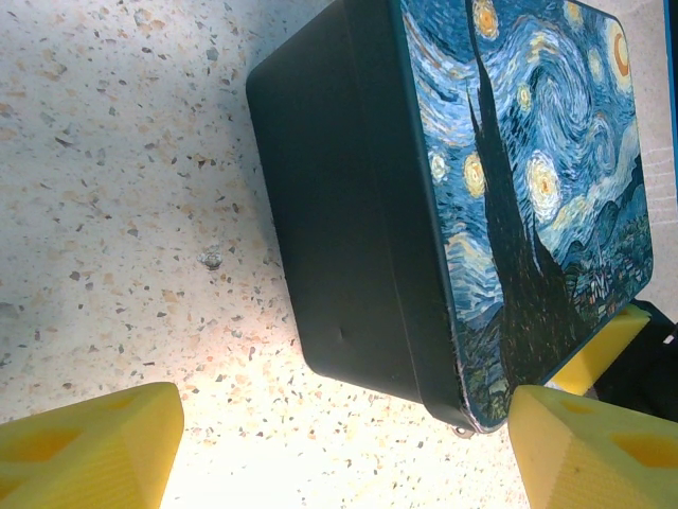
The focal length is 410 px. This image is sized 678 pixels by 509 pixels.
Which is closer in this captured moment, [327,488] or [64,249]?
[64,249]

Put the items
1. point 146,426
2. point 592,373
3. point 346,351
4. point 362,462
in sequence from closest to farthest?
point 146,426 < point 346,351 < point 362,462 < point 592,373

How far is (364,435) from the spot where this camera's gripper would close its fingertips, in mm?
97

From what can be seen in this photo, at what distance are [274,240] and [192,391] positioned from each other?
0.060 m

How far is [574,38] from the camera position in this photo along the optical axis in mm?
156

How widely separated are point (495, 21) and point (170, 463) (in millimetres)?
143

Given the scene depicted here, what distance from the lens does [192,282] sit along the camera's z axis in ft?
0.443

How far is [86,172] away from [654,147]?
1.964 ft

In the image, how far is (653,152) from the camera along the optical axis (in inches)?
19.26

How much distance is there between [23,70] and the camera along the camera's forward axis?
0.110 m

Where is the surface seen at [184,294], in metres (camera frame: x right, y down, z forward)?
(-0.050, 0.013, 0.133)

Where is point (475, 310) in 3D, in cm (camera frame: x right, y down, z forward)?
(3.5, 1.4, 10.5)

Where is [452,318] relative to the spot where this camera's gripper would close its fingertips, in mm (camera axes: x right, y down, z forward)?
(26, -19, 7)

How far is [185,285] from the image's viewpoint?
5.26 inches

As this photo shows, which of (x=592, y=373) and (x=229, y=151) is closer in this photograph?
(x=229, y=151)

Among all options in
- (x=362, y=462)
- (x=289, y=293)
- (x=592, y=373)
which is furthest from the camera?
(x=592, y=373)

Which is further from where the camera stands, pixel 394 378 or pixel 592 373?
pixel 592 373

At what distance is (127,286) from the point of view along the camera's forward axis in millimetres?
123

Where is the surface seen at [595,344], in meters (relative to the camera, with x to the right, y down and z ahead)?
(0.124, 0.044, 0.198)

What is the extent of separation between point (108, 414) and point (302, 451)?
3.93 inches

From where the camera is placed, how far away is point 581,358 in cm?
20.2

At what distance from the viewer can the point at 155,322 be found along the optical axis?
0.127 metres

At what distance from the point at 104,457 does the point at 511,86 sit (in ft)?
0.442

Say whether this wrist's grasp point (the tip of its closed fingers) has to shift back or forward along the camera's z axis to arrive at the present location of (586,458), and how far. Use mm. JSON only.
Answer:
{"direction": "back", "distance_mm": 28}

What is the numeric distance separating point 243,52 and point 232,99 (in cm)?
1.9

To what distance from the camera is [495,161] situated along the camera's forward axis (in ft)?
0.378

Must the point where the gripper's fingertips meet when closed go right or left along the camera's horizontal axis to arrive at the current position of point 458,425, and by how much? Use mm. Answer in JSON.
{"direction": "right", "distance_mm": 30}
